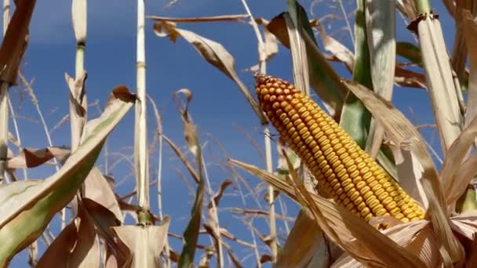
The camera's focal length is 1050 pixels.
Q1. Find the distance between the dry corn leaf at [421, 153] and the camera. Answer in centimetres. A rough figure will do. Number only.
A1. 80

